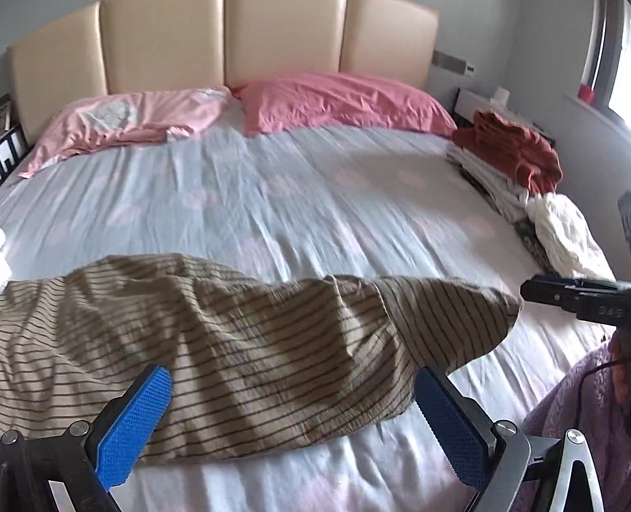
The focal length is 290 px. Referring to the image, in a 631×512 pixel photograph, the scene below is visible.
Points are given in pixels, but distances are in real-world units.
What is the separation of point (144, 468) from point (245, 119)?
0.862 metres

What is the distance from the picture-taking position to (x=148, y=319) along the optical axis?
0.254 metres

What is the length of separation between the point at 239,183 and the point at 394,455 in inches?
19.82

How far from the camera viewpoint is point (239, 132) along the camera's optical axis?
2.356 feet

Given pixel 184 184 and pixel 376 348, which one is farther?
pixel 184 184

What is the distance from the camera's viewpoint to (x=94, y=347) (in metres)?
0.232

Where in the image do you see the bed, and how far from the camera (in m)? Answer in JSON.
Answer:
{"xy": [273, 197], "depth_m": 0.511}

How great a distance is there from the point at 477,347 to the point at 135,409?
0.955 feet

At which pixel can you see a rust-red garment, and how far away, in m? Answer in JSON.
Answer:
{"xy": [510, 149], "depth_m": 0.532}

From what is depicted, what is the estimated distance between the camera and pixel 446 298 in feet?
0.901

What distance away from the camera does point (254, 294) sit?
0.277m

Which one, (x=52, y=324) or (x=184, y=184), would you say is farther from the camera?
(x=184, y=184)

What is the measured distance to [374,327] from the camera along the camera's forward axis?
10.71 inches

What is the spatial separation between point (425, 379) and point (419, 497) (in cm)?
22.8

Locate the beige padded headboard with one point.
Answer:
[226,28]

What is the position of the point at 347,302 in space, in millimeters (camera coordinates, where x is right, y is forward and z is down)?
(31, 277, 44)

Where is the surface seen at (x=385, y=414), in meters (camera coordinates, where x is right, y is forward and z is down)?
(0.071, 0.250, 0.152)

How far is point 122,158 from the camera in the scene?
23.51 inches

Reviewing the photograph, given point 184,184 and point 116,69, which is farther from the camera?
point 116,69

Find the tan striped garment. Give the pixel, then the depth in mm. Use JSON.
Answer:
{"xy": [207, 344], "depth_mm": 242}

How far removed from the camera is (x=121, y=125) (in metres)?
0.676
